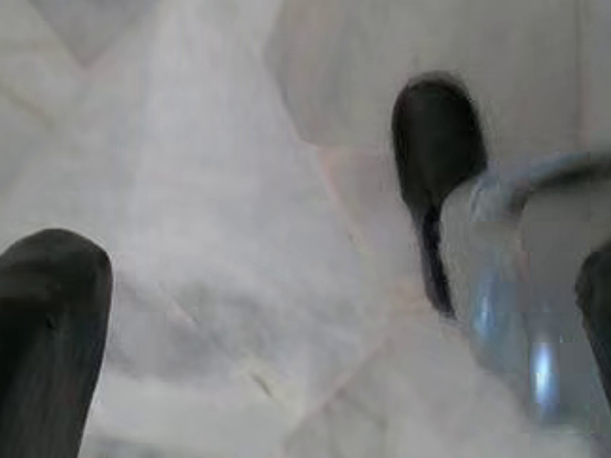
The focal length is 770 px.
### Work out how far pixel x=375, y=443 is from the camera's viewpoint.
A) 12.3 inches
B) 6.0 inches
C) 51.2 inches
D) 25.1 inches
D

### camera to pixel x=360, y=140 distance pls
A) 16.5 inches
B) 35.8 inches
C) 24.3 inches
C

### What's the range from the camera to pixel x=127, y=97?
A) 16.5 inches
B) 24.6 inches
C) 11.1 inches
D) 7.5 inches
B

